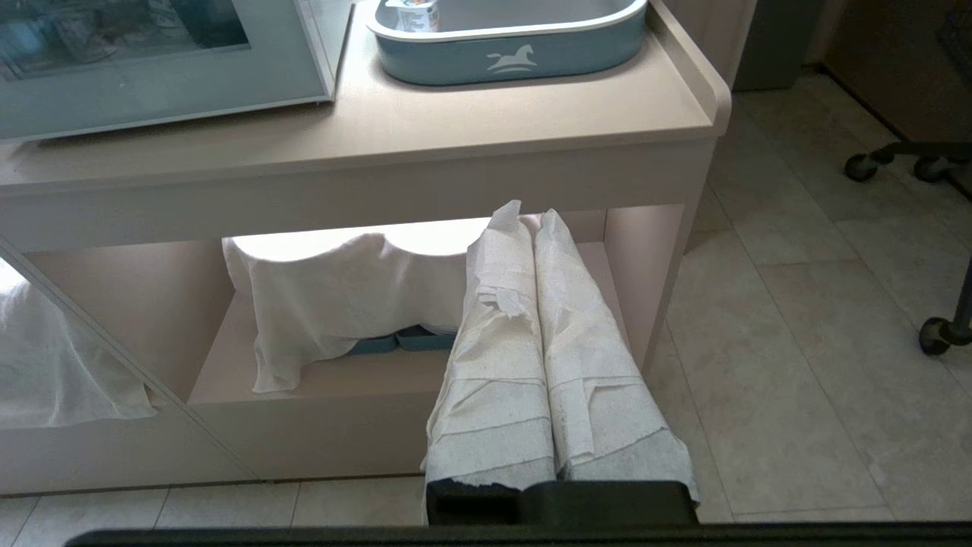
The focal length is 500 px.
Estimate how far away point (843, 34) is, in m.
2.048
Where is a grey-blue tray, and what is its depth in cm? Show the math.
Location: (576, 49)
Edge pixels: (377, 43), (642, 43)
Apparent size = 642 - 377 = 265 px
Actual size ≈ 31.3 cm
Depth = focal length * actual size / apparent size = 500 * 31.3 / 265 = 59.1 cm
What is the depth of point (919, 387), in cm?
121.6
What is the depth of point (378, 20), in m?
0.596
